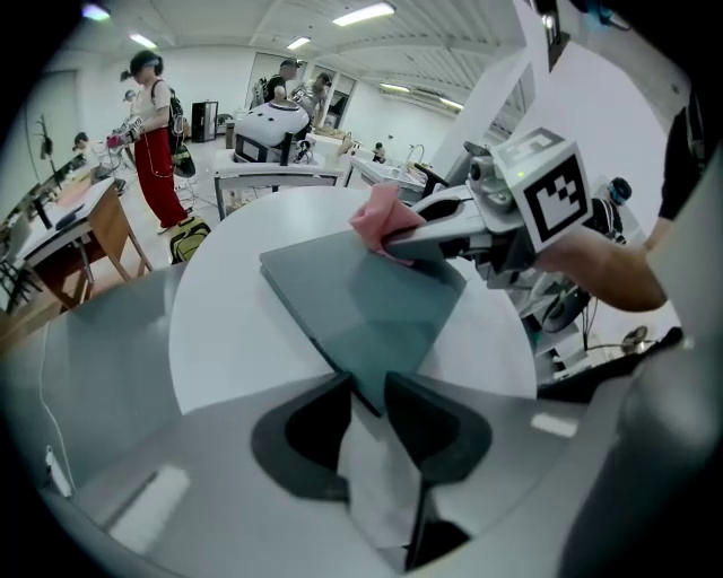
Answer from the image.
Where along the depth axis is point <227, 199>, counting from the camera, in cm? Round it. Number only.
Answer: 90
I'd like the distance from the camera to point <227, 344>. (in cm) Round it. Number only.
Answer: 10
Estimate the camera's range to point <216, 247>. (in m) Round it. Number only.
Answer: 0.13
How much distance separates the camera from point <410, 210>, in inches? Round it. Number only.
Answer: 6
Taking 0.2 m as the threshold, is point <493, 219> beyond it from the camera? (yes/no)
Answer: No
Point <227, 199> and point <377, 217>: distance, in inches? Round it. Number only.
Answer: 53
